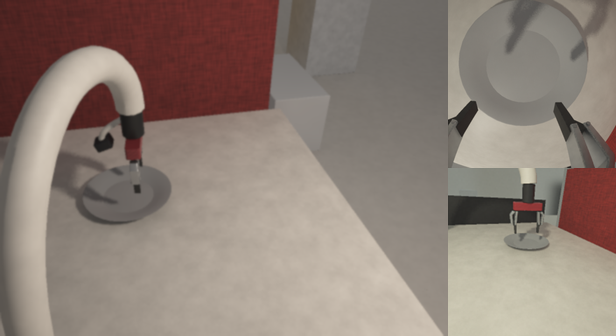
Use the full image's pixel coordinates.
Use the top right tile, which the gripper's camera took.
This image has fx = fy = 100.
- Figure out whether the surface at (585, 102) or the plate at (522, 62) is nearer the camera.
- The plate at (522, 62).
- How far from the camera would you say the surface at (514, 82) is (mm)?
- Around 165mm.
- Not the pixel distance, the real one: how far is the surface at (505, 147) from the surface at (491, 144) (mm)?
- Around 47mm.
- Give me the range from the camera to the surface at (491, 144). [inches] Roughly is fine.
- Around 9in.
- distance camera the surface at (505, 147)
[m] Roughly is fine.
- Around 0.24m.
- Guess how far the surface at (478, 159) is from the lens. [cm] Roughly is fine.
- Around 28cm.
